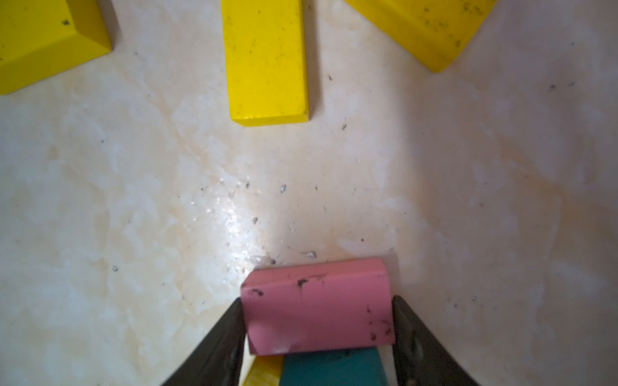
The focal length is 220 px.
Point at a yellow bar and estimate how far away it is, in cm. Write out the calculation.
Location: (262, 24)
Endpoints: (226, 63), (304, 58)
Size in pixels = √((304 - 226)² + (63 - 58)²) = 78 px
True size ≈ 3.1 cm
Depth = focal length · true size / size in pixels = 220 · 3.1 / 78 = 8.7 cm
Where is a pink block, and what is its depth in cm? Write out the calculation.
Location: (314, 307)
Endpoints: (244, 314), (391, 300)
Size in pixels = √((391 - 244)² + (314 - 300)²) = 148 px
True size ≈ 5.9 cm
Depth = focal length · true size / size in pixels = 220 · 5.9 / 148 = 8.8 cm
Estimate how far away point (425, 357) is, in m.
0.067
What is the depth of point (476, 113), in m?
0.094
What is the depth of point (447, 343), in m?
0.101
